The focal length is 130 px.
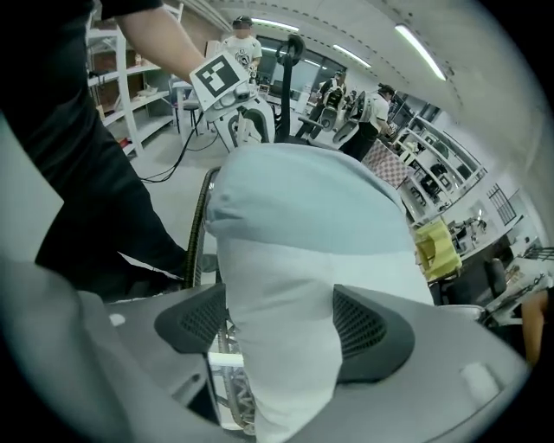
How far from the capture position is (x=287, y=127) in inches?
27.08

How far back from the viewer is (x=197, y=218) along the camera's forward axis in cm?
23.8

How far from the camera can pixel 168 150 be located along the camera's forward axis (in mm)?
1259

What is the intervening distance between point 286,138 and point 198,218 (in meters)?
0.786

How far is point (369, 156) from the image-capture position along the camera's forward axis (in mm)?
1834

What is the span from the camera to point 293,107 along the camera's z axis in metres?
4.077

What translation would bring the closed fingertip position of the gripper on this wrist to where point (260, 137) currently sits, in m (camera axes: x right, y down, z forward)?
(-0.027, -0.227, 0.133)

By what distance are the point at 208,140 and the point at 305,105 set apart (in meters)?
4.429

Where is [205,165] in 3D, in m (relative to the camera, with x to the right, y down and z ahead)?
(-0.791, -0.627, 1.287)

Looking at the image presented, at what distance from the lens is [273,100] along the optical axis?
3.711 m

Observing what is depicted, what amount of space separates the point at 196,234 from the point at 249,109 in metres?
0.251

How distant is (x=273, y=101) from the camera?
3.732 metres

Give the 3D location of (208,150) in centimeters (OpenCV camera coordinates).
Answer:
(-87.6, -92.1, 144.0)

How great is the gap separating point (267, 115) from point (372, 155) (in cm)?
242.1

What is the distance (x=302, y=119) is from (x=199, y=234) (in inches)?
48.81

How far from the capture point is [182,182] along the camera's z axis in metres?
1.097

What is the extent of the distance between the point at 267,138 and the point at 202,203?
0.633ft

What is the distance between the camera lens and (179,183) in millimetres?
1077

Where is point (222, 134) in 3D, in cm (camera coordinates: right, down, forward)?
(-9.9, -16.0, 20.2)
